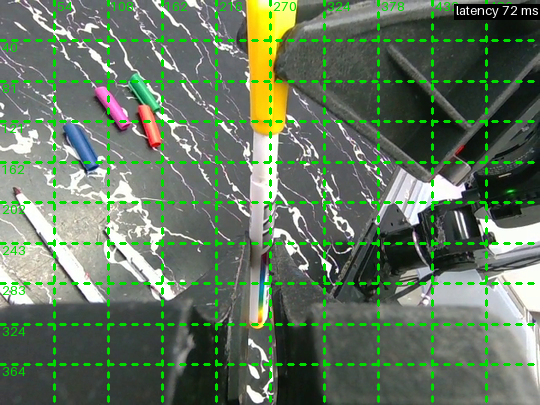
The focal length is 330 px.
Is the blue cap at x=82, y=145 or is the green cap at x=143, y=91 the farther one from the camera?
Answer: The green cap sits farther back.
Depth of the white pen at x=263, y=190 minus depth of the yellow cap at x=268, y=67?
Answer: My estimate is 3.2 cm.
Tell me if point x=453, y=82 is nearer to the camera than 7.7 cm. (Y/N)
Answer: N
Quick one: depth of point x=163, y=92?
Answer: I'd estimate 36.1 cm.
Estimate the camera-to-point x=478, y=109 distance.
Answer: It's roughly 11.6 cm from the lens.
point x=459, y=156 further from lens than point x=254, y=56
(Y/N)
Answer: Y
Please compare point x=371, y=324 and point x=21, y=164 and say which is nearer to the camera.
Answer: Point x=371, y=324 is the nearer one.
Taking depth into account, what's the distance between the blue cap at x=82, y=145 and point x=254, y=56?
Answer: I get 24.6 cm.
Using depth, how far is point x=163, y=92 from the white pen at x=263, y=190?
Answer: That's roughly 29.2 cm.
